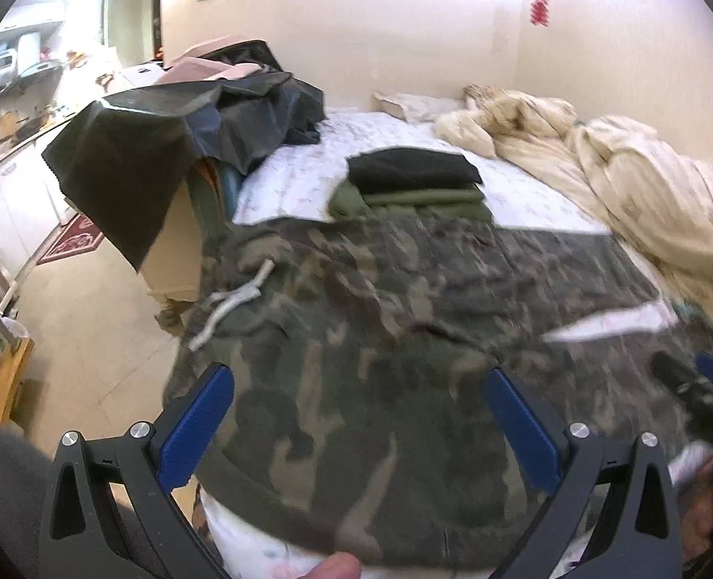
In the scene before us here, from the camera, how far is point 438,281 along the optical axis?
0.409 meters

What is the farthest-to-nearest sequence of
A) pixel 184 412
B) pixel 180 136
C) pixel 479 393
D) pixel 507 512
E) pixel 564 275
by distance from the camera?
pixel 564 275
pixel 180 136
pixel 479 393
pixel 507 512
pixel 184 412

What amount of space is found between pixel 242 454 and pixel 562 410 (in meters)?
0.326

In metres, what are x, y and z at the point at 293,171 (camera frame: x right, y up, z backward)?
(-0.156, 0.289, -0.671)

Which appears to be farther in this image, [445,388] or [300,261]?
[300,261]

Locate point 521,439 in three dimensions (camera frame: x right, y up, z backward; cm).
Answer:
(5.2, -4.8, -7.4)

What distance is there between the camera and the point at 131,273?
107.0cm

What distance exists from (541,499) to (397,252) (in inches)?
15.05

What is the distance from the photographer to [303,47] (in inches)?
43.40

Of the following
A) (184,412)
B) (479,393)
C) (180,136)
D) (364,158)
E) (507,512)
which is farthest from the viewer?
(364,158)

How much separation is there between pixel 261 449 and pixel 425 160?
585 millimetres

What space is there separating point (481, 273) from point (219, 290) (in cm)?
37.5

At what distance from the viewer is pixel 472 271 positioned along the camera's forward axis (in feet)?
1.408

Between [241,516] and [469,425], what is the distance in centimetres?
21.6

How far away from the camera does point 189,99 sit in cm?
42.6

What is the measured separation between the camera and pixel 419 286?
1.308ft

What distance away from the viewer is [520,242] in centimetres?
49.5

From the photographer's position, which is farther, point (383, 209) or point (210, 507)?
point (383, 209)

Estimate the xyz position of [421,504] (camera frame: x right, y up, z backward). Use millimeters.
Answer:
(52, -175, -188)

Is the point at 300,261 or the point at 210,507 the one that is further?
the point at 300,261

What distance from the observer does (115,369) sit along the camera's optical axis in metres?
0.730

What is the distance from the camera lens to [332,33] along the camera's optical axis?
107.2cm

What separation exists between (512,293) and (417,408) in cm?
24.5
